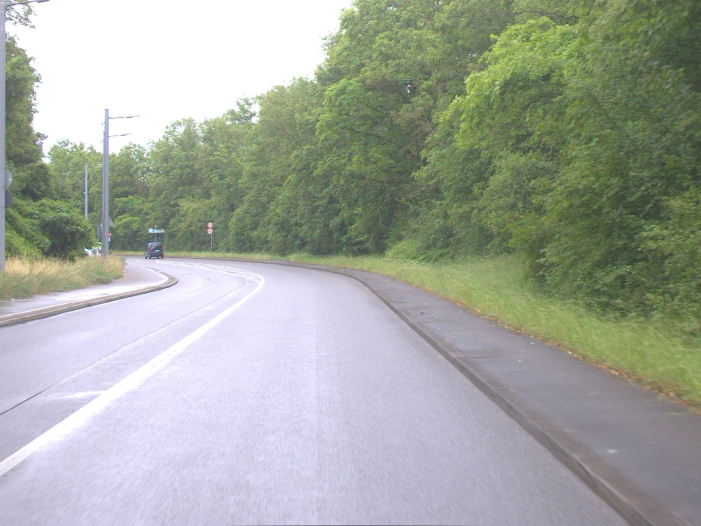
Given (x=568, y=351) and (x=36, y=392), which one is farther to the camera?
(x=568, y=351)

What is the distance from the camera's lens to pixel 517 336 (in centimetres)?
2146

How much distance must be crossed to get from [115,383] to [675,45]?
14487mm

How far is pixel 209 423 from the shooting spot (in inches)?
496

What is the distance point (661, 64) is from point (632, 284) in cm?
365

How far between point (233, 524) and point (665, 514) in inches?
90.0

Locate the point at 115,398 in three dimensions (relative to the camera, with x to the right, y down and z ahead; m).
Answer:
(-2.30, 1.32, 14.67)

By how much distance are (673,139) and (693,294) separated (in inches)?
169

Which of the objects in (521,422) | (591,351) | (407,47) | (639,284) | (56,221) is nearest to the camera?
(521,422)

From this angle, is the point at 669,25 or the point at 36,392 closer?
the point at 36,392

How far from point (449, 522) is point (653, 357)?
6.65 m

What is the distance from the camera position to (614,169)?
25554 mm

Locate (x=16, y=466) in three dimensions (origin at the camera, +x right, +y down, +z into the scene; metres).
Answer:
(-2.26, 1.37, 10.16)

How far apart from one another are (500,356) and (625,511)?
9.74m

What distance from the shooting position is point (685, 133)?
24164mm

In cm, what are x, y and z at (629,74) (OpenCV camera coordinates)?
(463, -310, 2493)

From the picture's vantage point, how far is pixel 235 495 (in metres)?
9.03

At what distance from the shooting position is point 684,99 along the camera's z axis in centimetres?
2563

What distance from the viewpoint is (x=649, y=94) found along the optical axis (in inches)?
982

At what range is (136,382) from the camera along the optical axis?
1625 cm

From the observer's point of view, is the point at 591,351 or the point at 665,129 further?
the point at 665,129

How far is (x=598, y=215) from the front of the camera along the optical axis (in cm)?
2641

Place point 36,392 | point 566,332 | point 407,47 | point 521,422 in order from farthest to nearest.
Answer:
point 407,47, point 566,332, point 36,392, point 521,422
